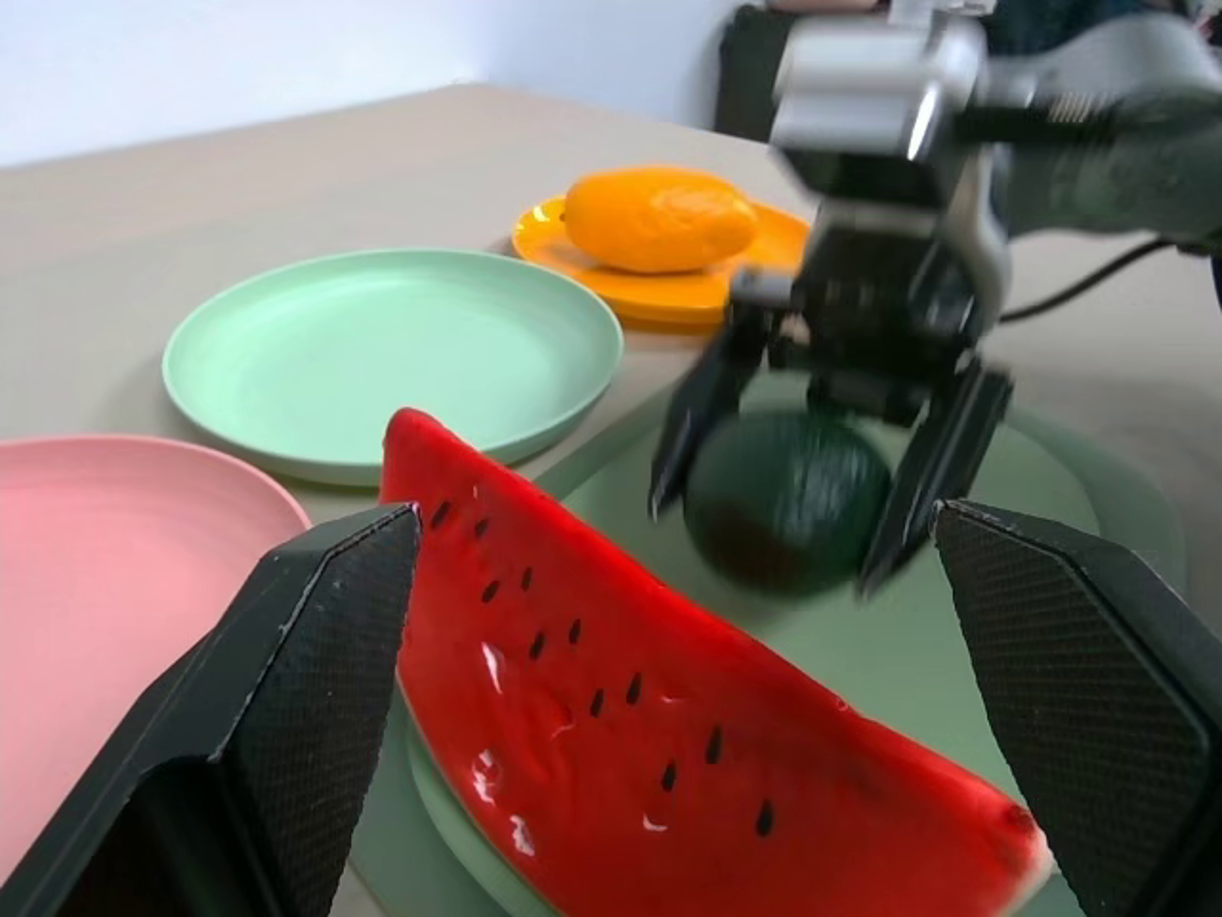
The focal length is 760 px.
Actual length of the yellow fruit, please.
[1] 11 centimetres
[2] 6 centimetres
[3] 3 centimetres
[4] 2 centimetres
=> [1]
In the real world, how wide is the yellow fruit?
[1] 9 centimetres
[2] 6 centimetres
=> [2]
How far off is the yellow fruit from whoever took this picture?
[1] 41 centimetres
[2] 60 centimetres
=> [1]
